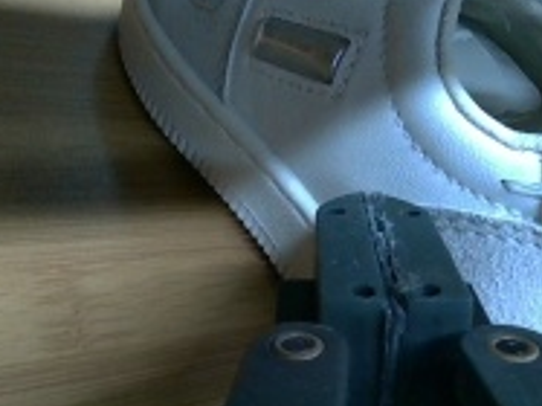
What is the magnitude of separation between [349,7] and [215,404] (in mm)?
78

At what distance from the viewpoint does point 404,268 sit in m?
0.09

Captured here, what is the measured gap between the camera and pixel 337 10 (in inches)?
4.75

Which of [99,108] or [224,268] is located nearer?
[224,268]

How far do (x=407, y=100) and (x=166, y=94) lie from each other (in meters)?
0.06

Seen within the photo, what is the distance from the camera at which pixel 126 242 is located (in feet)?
0.43

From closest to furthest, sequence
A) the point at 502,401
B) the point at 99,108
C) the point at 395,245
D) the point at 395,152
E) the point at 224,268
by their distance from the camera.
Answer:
the point at 502,401
the point at 395,245
the point at 395,152
the point at 224,268
the point at 99,108

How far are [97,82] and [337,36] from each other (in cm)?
7.0

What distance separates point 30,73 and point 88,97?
14mm

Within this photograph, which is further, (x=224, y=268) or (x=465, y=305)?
(x=224, y=268)

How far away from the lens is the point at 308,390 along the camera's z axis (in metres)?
0.07

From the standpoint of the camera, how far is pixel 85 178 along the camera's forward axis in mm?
139

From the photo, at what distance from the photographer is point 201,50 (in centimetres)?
13.9

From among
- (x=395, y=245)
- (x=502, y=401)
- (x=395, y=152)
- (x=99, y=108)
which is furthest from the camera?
(x=99, y=108)

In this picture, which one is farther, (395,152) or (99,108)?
(99,108)

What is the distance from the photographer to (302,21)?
124mm

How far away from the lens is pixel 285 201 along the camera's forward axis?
0.12 metres

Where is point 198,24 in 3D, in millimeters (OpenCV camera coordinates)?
(-16, -39, 142)

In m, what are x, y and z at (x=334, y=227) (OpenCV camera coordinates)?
(0.010, 0.004, 0.097)

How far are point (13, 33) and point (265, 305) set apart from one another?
94 mm

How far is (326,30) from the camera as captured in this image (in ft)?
0.40

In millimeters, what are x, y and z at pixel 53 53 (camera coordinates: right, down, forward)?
(-54, -37, 162)
